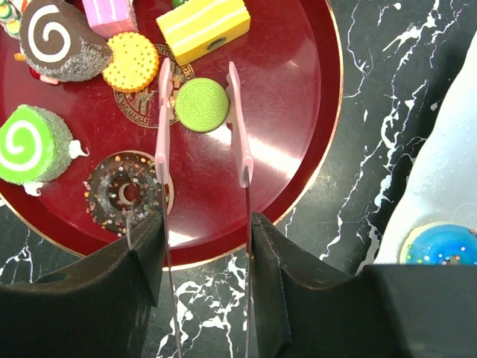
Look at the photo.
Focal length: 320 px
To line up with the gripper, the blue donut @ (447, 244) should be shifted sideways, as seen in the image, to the left.
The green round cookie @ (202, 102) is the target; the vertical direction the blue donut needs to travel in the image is up.
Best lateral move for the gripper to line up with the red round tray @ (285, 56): right.
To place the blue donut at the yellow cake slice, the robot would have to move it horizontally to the left in the image.
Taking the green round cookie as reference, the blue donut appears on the right side in the photo.
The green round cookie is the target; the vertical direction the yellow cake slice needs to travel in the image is down.
